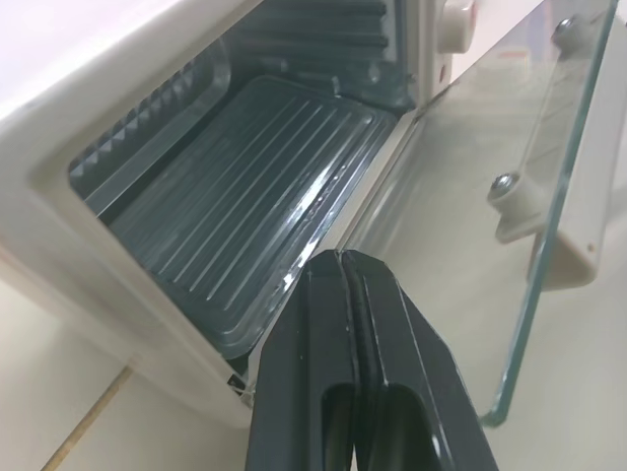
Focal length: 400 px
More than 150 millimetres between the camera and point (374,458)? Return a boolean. False
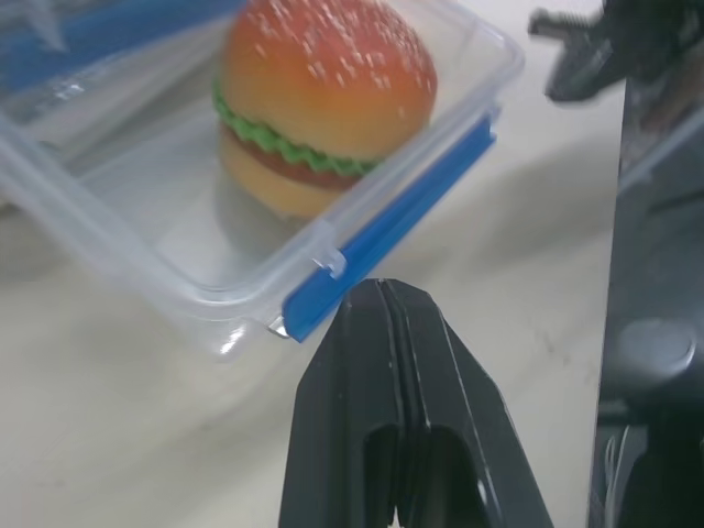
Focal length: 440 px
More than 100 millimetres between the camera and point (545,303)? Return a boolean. True
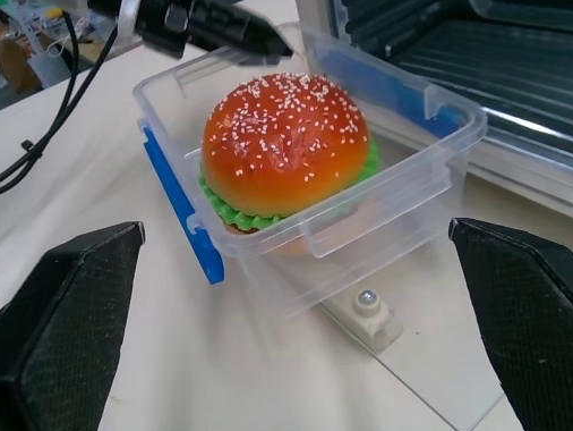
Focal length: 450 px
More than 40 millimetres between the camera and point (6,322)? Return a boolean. True
